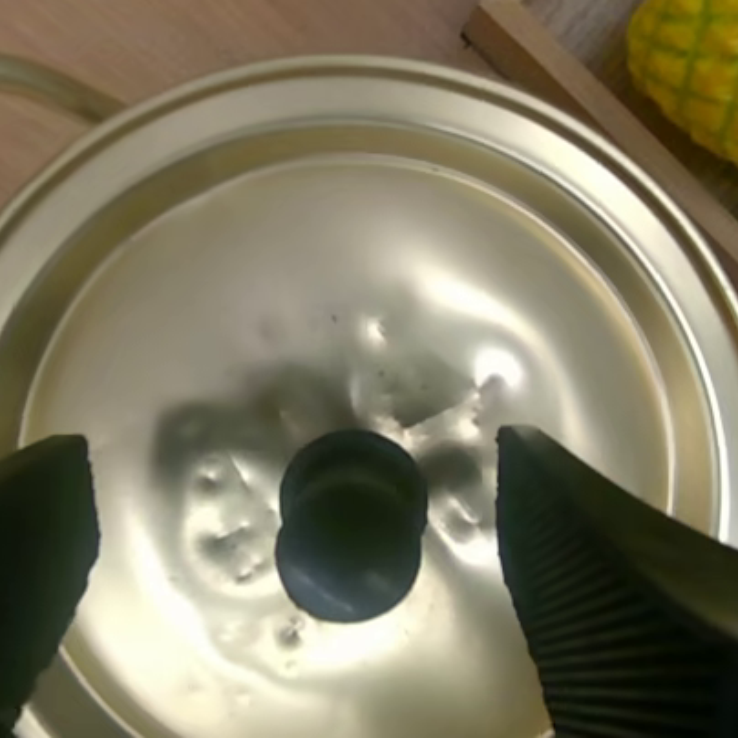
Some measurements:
Input: Set the gripper width for the small black knob: how wide is it? Answer in mm.
Output: 23 millimetres wide.
Input: Work out how long the small black knob is. Answer in mm.
Output: I'd put the small black knob at 34 millimetres.
Input: The small black knob and the golden lid: which one is nearer to the camera?
Output: It's the small black knob.
